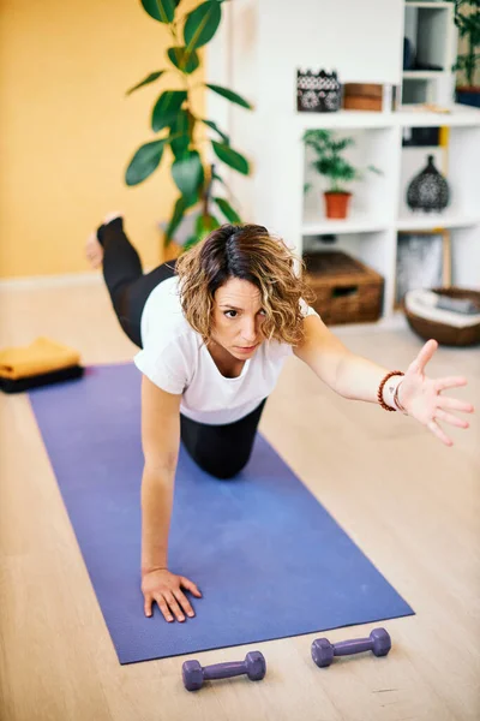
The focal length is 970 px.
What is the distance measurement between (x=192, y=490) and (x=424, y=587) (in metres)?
0.68

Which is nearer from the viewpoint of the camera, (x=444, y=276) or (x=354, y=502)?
(x=354, y=502)

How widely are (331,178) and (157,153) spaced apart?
0.67 m

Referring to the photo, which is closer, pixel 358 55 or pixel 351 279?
pixel 358 55

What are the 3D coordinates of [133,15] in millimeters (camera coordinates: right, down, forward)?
(-214, -694, 1956)

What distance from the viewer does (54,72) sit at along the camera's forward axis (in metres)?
2.57

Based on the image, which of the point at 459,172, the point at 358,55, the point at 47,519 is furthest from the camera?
the point at 459,172

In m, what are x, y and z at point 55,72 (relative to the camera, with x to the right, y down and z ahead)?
(-0.49, -0.76, 2.58)

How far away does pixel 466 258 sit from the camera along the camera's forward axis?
366 cm

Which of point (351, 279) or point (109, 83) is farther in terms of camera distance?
point (351, 279)

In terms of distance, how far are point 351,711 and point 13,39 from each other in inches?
58.0

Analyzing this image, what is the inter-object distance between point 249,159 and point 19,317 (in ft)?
4.01

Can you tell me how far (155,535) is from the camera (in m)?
1.97

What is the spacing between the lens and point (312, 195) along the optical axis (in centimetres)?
364

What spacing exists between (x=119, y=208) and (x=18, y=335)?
2.00ft

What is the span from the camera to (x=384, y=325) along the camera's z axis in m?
3.56

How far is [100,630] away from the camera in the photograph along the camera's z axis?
192 cm

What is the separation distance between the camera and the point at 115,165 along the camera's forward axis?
3.27 m

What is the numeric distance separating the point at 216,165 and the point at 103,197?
17.9 inches

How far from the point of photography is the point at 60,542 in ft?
7.36

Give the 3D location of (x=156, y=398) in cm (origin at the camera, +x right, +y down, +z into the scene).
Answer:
(-16, 7, 190)

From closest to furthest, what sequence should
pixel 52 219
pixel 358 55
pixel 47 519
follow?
pixel 358 55
pixel 47 519
pixel 52 219

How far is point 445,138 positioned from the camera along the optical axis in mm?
2117
